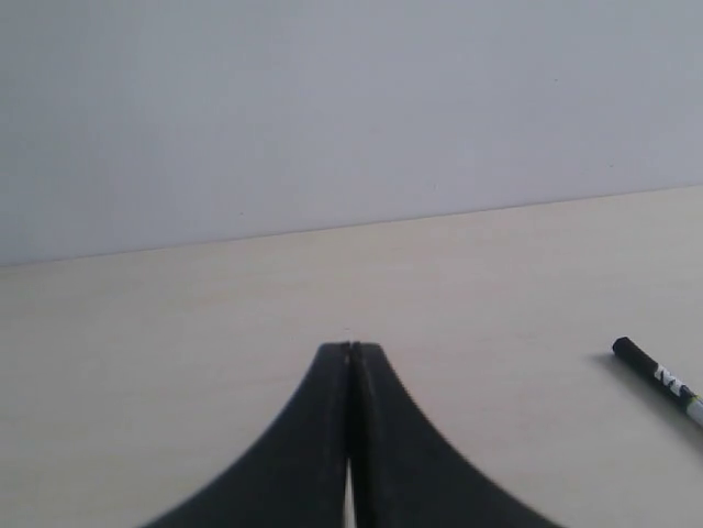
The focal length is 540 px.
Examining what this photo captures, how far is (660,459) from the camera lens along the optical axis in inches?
13.50

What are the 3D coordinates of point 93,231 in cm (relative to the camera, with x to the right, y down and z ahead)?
(-31.7, -1.0, 67.5)

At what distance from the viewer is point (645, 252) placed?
1.910 feet

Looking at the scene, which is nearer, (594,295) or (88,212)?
(594,295)

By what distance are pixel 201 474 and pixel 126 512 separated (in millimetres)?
48

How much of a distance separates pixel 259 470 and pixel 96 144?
2.076ft

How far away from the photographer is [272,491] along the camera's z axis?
6.5 centimetres

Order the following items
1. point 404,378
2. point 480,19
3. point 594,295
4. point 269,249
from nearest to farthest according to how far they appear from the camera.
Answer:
point 404,378 → point 594,295 → point 480,19 → point 269,249

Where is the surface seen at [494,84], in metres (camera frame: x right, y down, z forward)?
(0.172, -0.184, 0.643)

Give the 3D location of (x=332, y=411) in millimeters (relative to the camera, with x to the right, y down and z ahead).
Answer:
(-3, 28, 87)

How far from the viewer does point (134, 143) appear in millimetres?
626

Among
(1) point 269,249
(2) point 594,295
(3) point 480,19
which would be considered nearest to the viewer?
(2) point 594,295

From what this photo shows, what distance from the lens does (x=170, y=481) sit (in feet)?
1.183

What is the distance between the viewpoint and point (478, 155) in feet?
2.255

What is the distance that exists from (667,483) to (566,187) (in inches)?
18.41

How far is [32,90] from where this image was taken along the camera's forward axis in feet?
1.927

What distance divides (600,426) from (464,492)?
0.357 m

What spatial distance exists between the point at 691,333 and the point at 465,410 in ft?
0.692

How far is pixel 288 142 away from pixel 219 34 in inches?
5.45

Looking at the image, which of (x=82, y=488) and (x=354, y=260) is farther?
(x=354, y=260)

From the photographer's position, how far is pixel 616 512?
313mm

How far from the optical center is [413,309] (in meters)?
0.518

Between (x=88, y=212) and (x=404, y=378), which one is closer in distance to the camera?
(x=404, y=378)
